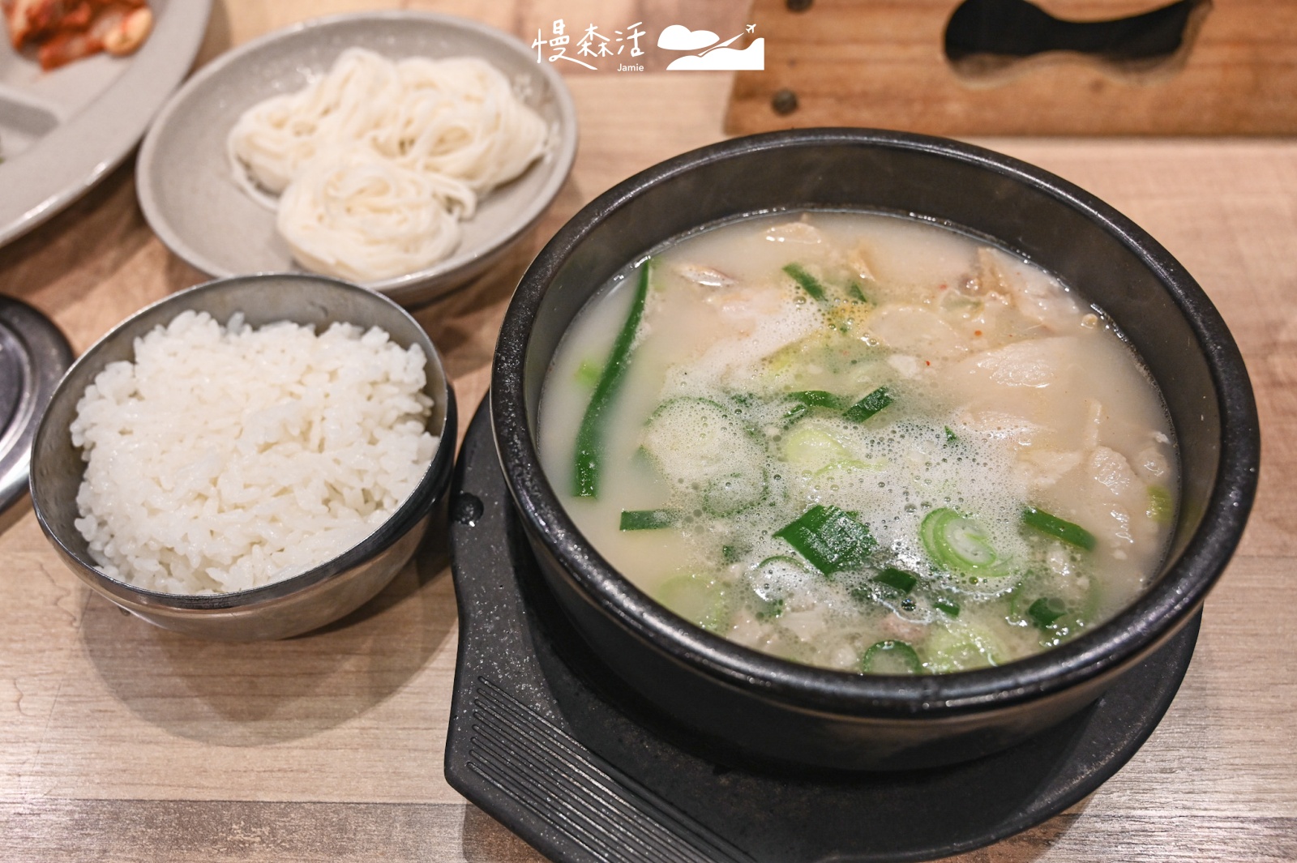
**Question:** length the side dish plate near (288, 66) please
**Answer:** The longest side of the side dish plate near (288, 66) is approximately 14.5 cm.

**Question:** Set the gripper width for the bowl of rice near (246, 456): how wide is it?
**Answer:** The real width of the bowl of rice near (246, 456) is roughly 10.7 cm.

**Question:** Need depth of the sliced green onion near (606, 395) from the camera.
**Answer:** The sliced green onion near (606, 395) lies at roughly 31.3 cm from the camera.

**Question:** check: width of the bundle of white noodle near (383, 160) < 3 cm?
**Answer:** No

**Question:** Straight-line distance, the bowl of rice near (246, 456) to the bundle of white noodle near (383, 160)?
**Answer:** The distance separating the bowl of rice near (246, 456) and the bundle of white noodle near (383, 160) is roughly 13.9 cm.

